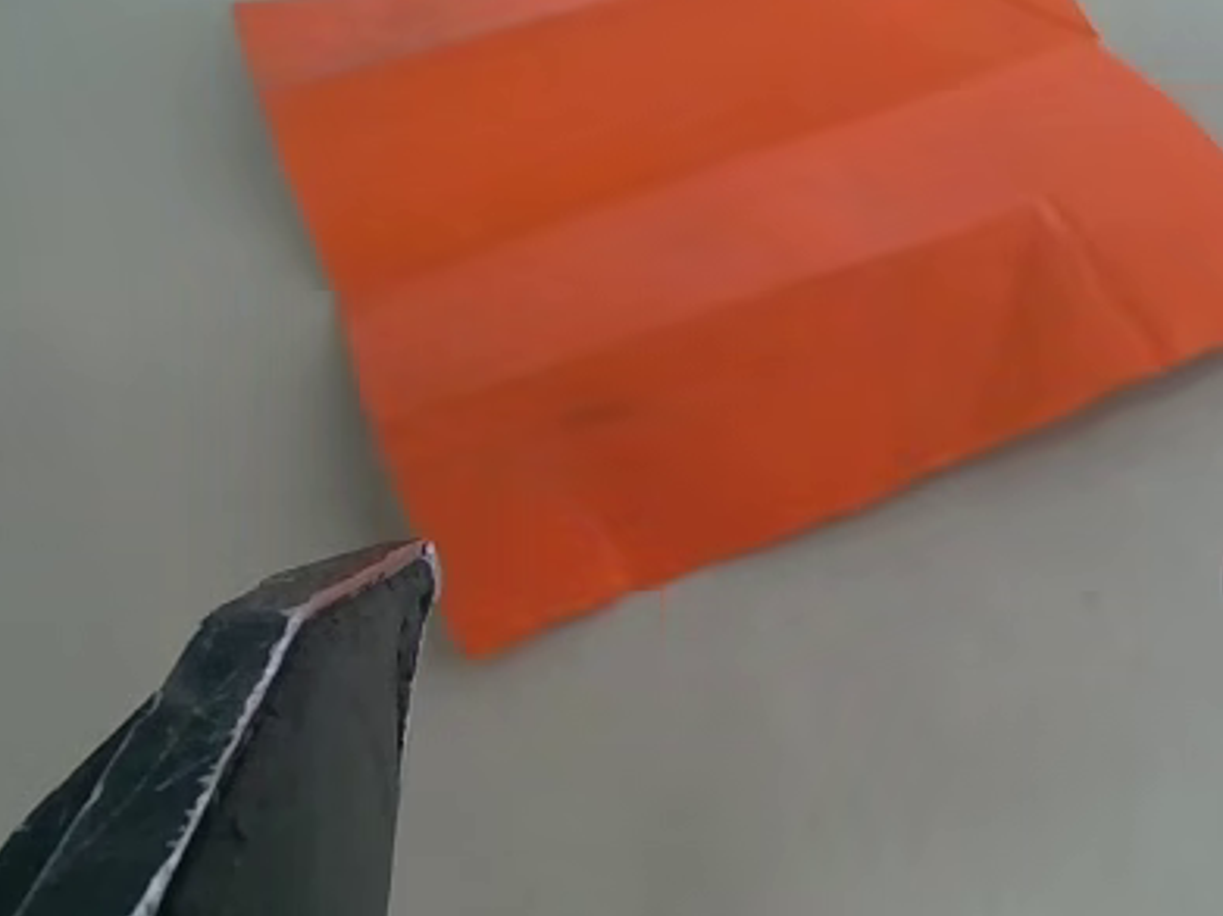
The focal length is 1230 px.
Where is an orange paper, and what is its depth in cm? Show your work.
Location: (742, 192)
Edges: (349, 334), (1098, 42)
Size in pixels = sqrt((1098 - 349)^2 + (334 - 42)^2) = 804 px
Real size ≈ 15.2 cm
Depth = focal length * real size / size in pixels = 1230 * 15.2 / 804 = 23.3 cm
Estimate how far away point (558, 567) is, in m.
0.182
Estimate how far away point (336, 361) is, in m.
0.206
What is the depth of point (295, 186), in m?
0.223
